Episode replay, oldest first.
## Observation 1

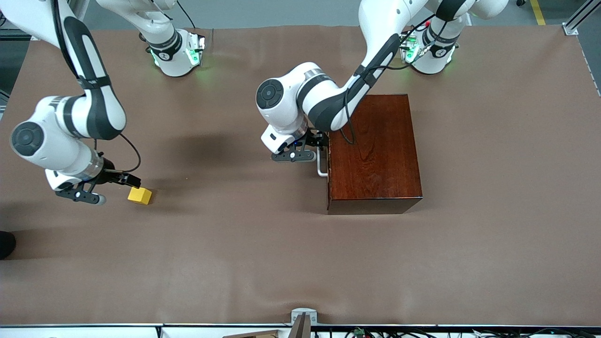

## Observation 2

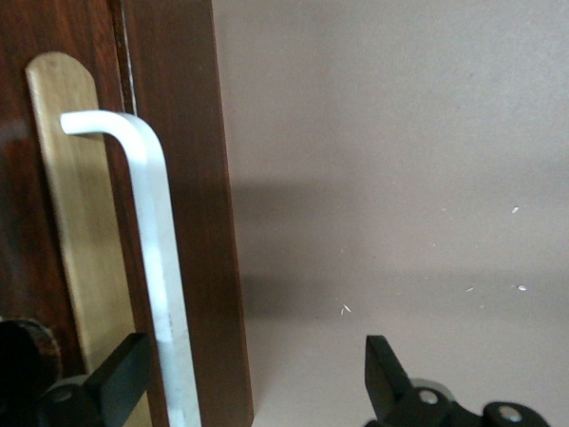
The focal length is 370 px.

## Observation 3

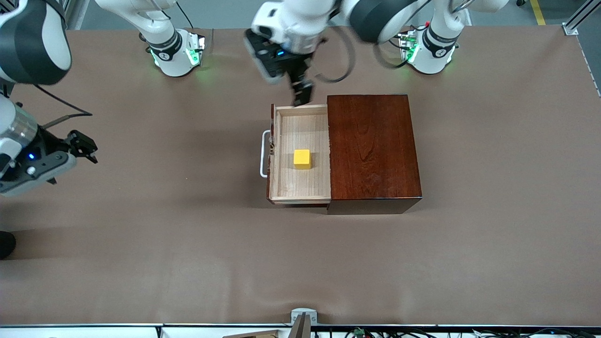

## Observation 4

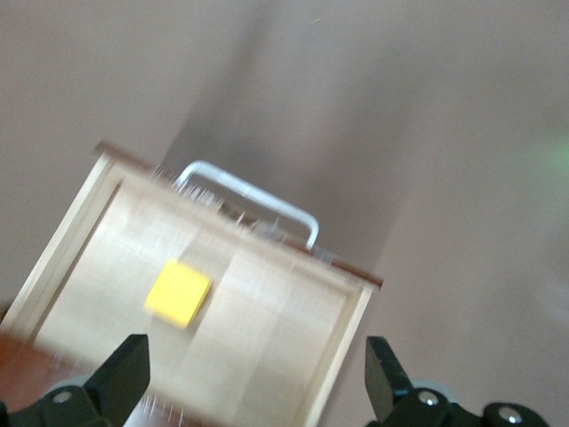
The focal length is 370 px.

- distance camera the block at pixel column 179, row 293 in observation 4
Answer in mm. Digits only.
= 378
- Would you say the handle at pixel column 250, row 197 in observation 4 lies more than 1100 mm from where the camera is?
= No
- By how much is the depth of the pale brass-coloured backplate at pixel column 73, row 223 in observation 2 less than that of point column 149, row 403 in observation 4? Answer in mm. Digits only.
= 197
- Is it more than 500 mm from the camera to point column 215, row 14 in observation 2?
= No
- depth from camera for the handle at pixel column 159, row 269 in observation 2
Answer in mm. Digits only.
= 131
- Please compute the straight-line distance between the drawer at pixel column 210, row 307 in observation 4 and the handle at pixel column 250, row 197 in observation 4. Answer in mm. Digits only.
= 202
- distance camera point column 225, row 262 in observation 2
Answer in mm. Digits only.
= 273
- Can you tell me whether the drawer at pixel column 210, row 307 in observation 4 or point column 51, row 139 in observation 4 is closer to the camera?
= drawer at pixel column 210, row 307 in observation 4
